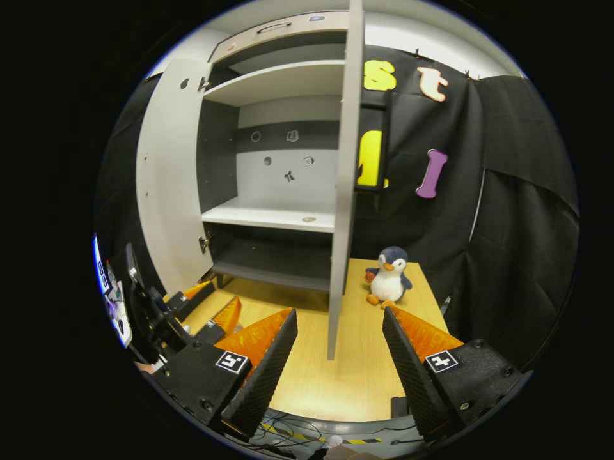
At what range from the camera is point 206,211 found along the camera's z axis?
74.1 centimetres

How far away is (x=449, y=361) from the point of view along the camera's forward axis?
0.184 feet

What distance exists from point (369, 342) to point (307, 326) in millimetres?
210

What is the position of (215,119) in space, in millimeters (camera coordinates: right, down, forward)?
(-360, -484, 644)

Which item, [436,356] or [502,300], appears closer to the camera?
[436,356]

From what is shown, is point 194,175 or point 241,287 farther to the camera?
point 241,287

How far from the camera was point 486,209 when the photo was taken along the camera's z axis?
0.928 m

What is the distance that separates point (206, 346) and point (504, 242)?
136.0cm

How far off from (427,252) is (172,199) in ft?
4.474

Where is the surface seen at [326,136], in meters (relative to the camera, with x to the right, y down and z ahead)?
(0.062, -0.389, 0.695)

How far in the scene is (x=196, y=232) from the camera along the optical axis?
0.696m

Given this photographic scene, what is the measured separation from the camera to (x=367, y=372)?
433mm

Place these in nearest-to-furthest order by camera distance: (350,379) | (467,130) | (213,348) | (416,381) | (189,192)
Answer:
(416,381) → (213,348) → (350,379) → (189,192) → (467,130)

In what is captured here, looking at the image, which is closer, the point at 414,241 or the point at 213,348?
the point at 213,348

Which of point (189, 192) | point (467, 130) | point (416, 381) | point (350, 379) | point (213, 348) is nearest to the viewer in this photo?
point (416, 381)

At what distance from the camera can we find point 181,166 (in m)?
0.569

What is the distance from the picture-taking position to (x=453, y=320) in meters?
1.126

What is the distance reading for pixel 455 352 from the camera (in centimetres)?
6.1

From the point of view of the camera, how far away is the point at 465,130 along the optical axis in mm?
837

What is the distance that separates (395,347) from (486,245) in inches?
52.26

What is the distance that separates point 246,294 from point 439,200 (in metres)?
1.153

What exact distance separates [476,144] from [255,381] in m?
1.437

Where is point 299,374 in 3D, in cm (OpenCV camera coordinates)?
(-3.4, 43.7, 44.1)
